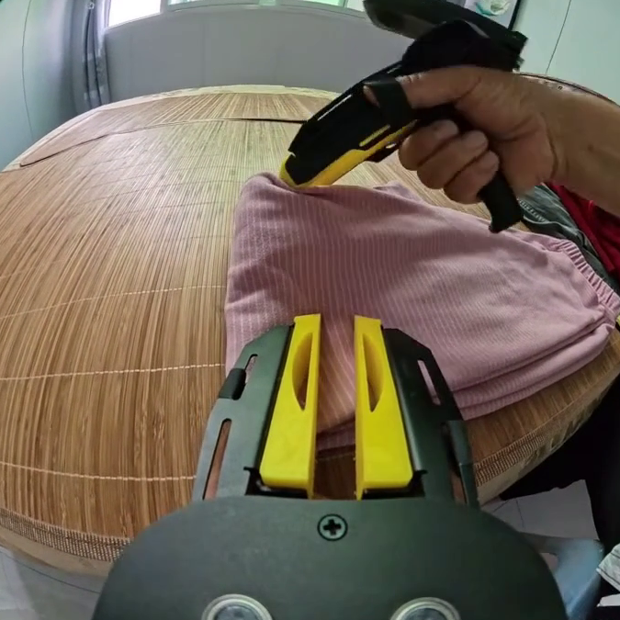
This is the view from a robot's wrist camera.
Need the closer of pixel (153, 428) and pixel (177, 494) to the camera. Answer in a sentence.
Pixel (177, 494) sits closer.
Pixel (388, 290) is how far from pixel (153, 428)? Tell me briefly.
Somewhere around 20.0cm.
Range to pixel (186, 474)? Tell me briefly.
Maybe 12.4cm.
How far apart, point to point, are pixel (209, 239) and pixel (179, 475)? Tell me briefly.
Best guess: 21.7cm.
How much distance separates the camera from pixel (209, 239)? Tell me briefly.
Looks like 25.7cm.
